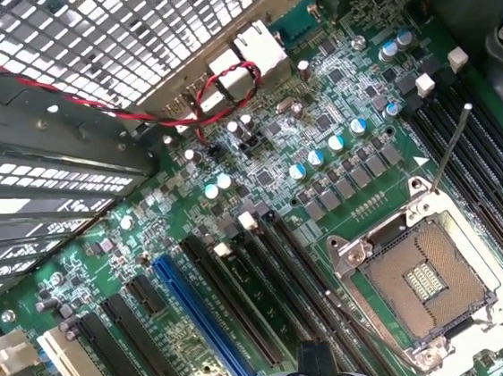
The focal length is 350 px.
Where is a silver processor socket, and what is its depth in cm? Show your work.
Position in the image: (430, 286)
Opposite edges: (382, 221), (478, 354)
Apparent span = √((478 − 382)² + (354 − 221)²) = 164 px
True span ≈ 8.8 cm
Distance = focal length × true span ÷ apparent span = 350 × 8.8 ÷ 164 = 18.8 cm
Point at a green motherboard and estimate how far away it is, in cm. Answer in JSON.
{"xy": [295, 179], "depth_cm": 19.5}
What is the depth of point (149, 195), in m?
0.212
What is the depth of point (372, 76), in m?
0.197
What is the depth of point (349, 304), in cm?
20.4
